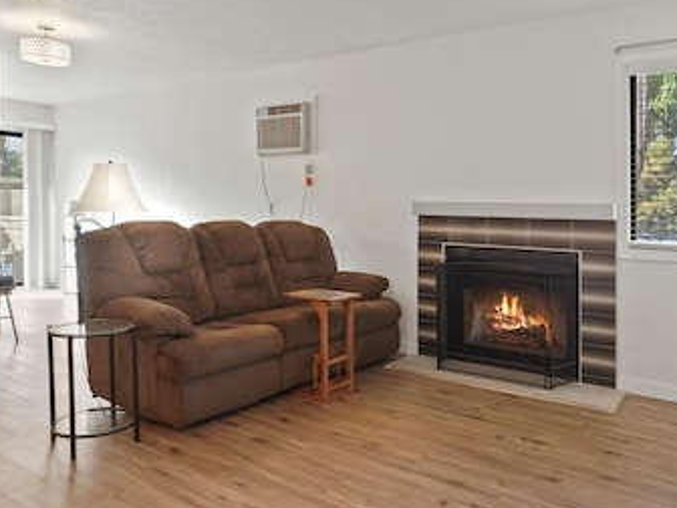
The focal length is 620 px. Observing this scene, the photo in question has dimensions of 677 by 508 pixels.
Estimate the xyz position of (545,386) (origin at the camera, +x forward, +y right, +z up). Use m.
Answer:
(4.01, 1.36, -0.86)

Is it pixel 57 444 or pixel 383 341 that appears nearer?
pixel 57 444

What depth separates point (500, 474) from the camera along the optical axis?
2.78m

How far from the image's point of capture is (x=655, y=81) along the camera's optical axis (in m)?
3.76

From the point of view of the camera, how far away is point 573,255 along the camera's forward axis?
4056 mm

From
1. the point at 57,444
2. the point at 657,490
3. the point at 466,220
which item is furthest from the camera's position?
the point at 466,220

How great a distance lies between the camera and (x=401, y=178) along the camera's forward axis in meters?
4.88

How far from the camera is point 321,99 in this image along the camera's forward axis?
17.6 feet

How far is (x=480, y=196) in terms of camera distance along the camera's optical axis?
4.45 metres

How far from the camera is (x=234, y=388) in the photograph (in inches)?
140

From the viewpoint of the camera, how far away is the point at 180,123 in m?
6.59

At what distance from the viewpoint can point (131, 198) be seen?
5.99 m

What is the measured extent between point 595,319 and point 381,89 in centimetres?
241

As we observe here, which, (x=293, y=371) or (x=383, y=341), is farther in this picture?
(x=383, y=341)

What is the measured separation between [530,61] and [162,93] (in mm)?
4187

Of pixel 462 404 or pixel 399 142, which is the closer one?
pixel 462 404

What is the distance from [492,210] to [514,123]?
0.63 m

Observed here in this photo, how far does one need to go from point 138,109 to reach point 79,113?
47.0 inches

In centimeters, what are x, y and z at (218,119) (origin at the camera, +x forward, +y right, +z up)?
(620, -120, 136)

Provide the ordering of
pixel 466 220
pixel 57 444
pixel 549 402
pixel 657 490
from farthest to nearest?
pixel 466 220, pixel 549 402, pixel 57 444, pixel 657 490

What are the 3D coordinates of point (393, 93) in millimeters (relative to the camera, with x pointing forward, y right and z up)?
(4872, 454, 1296)

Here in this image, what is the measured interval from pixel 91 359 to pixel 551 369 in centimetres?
288

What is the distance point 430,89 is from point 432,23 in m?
0.55
